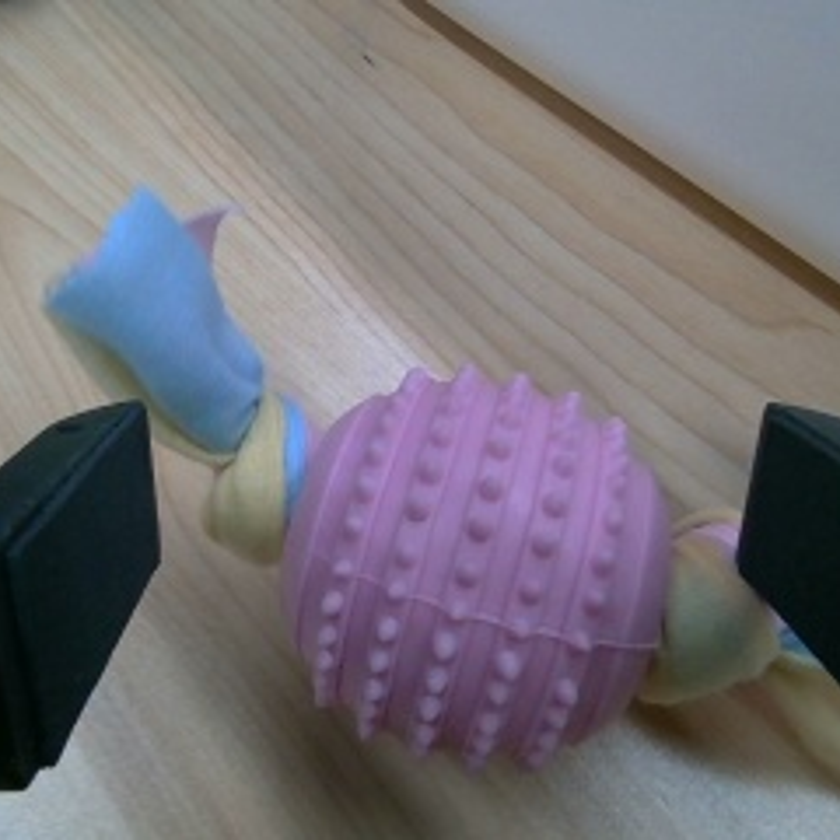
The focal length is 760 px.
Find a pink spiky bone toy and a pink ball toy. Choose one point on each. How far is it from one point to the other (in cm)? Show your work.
Pink spiky bone toy: pixel (505, 603), depth ≈ 9.8 cm
Pink ball toy: pixel (477, 544), depth ≈ 9.6 cm
Offset in the image plane ≈ 0.9 cm
Depth offset = 9.8 − 9.6 = 0.2 cm
Distance = √(offset in the image plane² + depth offset²) = √(0.9² + 0.2²) = 0.9 cm
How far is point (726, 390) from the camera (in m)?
0.166
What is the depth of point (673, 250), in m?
0.185
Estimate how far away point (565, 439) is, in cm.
9.0
